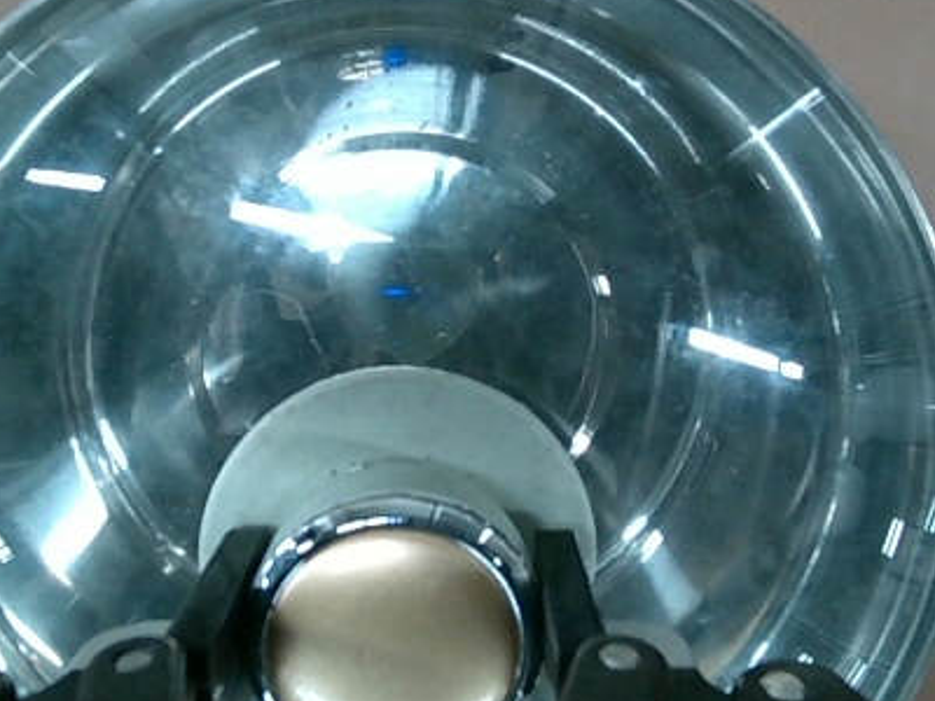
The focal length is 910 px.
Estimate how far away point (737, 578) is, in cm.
20.0
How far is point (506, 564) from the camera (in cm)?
13.5
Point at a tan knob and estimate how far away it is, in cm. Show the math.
Pixel: (393, 629)
Endpoints: (265, 647), (520, 647)
Span in pixels = 520 − 265 = 255 px
Physical span ≈ 3.8 cm
Depth = focal length × physical span / span in pixels = 910 × 3.8 / 255 = 13.6 cm
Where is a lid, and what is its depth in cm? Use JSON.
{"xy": [410, 115], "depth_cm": 19.9}
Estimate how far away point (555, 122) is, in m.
0.199
